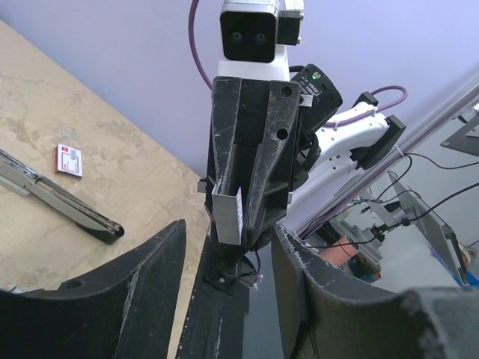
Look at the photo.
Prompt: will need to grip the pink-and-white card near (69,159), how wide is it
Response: Approximately 1.6 inches

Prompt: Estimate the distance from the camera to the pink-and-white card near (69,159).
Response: Approximately 19.7 inches

